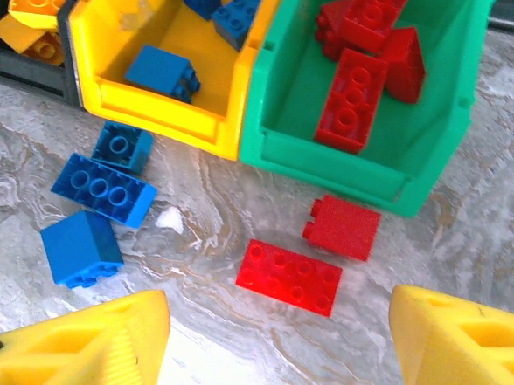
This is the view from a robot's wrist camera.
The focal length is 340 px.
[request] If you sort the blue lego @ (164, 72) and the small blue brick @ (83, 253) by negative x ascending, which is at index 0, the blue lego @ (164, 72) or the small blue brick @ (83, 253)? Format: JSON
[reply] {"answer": "the blue lego"}
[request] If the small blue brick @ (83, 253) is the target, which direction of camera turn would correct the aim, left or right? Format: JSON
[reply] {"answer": "left"}
